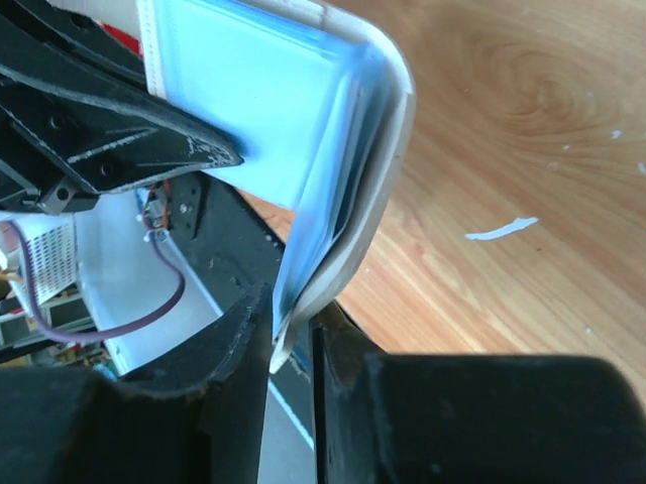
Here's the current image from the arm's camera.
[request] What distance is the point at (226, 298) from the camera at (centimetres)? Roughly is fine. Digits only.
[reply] 39
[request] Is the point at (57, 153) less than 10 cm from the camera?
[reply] nope
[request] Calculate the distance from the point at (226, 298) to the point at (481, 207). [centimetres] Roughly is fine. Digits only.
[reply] 26
